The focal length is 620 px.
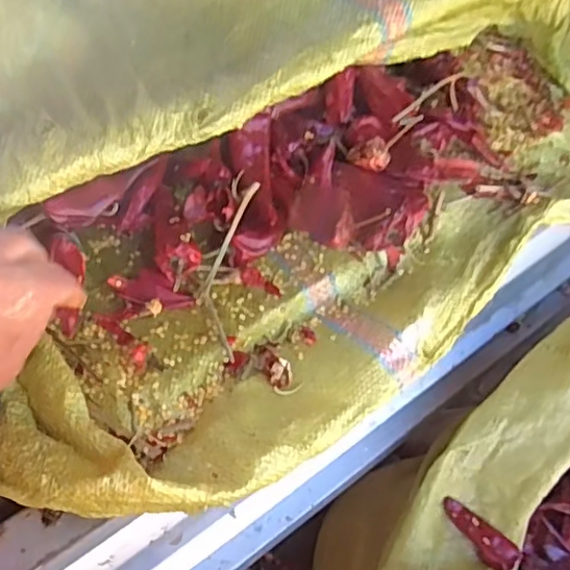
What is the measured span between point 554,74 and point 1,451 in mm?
646

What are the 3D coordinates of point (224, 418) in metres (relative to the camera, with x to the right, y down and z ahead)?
(-0.041, 0.087, 0.387)

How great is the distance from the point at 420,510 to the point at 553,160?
14.57 inches

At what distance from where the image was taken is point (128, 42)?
0.538 m

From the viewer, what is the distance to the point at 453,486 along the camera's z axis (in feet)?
2.367

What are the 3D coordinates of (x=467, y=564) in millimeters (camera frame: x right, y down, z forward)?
(192, 312, 702)

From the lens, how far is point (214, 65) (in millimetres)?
516

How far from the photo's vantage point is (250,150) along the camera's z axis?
20.19 inches

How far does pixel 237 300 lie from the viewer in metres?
0.456

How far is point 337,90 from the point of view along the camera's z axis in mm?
555

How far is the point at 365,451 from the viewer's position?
725 mm

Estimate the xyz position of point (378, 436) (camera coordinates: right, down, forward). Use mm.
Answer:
(99, 180, 733)

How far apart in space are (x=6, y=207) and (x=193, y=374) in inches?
6.38

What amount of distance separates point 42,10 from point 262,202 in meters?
0.260

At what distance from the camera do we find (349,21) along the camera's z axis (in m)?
0.530

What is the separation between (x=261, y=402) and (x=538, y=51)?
0.517 metres

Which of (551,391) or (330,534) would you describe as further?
(330,534)

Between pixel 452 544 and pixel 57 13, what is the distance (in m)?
0.666

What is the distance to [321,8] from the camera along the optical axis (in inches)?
21.55
